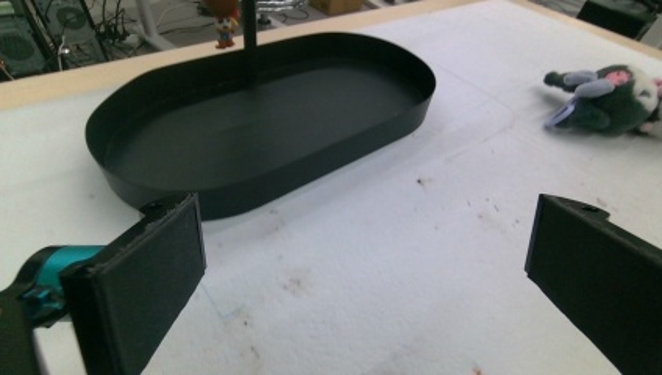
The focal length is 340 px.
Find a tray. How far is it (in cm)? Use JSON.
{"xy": [258, 127], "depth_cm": 28.8}
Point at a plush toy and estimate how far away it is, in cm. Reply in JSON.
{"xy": [603, 97], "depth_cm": 31.3}
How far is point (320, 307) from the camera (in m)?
0.188
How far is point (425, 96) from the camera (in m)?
0.340
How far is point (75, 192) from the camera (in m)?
0.225
